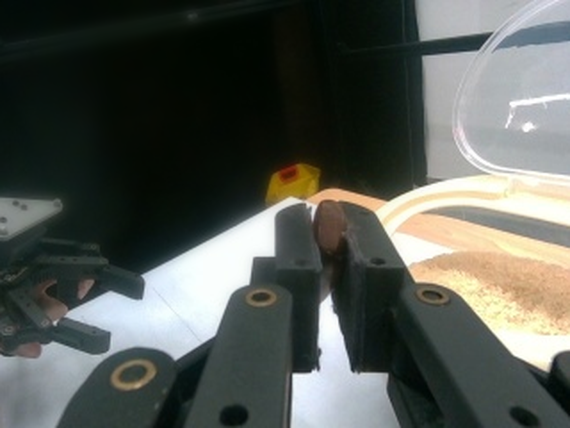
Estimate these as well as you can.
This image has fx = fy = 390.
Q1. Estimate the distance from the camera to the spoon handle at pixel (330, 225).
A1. approx. 0.097 m

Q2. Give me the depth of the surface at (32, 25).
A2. approx. 0.954 m

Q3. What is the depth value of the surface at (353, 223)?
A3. approx. 0.096 m

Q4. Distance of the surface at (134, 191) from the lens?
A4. approx. 1.253 m

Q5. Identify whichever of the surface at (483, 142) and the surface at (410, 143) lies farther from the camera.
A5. the surface at (410, 143)

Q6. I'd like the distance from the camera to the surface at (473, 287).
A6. approx. 0.291 m

